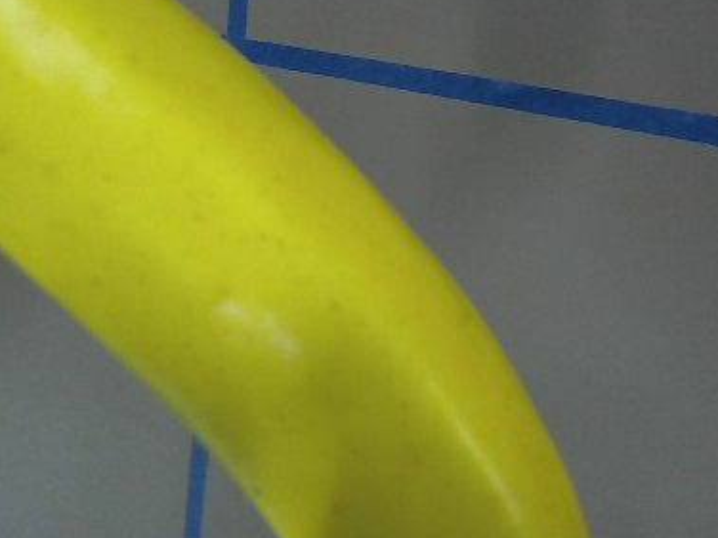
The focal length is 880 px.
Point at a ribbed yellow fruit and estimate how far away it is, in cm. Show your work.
Location: (100, 134)
Edges: (103, 340), (326, 139)
Apparent size = √((326 - 103)² + (340 - 139)²) = 300 px
True size ≈ 3.5 cm
Depth = focal length × true size / apparent size = 880 × 3.5 / 300 = 10.3 cm
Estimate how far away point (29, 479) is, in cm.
48.9
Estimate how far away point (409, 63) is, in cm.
35.1
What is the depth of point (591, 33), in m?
0.317
